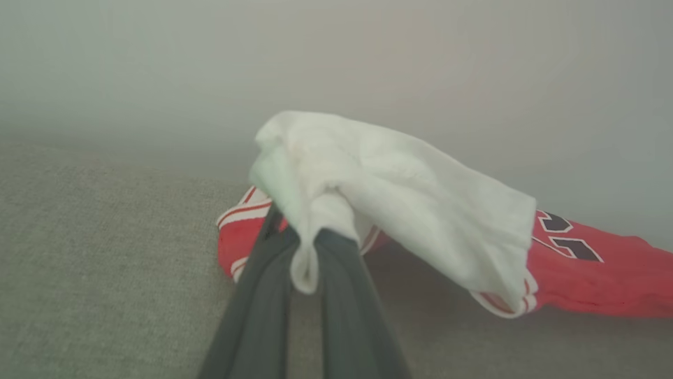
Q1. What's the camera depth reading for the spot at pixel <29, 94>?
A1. approximately 366 millimetres

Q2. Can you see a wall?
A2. yep

